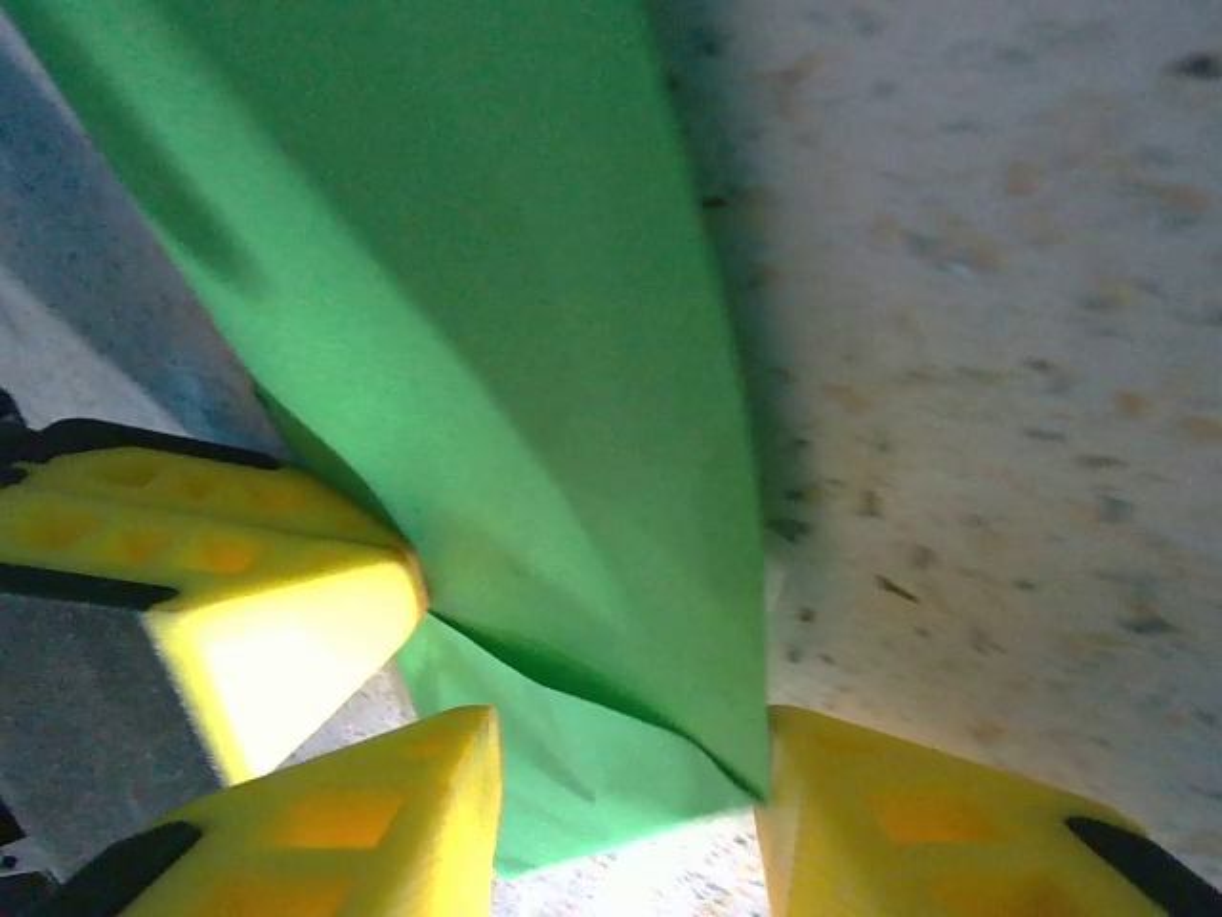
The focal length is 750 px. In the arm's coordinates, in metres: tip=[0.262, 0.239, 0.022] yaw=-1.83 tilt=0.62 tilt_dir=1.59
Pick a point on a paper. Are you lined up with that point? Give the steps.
Paper: at (497, 344)
Spot straight below the gripper: (672, 681)
Offset right in the picture ≈ -0.024 m
Offset up in the picture ≈ 0.043 m
Picture right, in the arm's axes = (cos(yaw), sin(yaw)) = (cos(-1.83), sin(-1.83)) = (-0.256, -0.967)
Picture up, in the arm's axes = (-sin(yaw), cos(yaw)) = (0.967, -0.256)
Move = offset right × picture right + offset up × picture up = -0.024 × (-0.256, -0.967) + 0.043 × (0.967, -0.256) = (0.048, 0.012) m
Target = tip + move = (0.262, 0.239) + (0.048, 0.012) = (0.310, 0.251) m
Distance to move = √(0.048² + 0.012²) = 0.049 m
Lined up (within 0.02 m)? 0.049 ≥ 0.02, so no
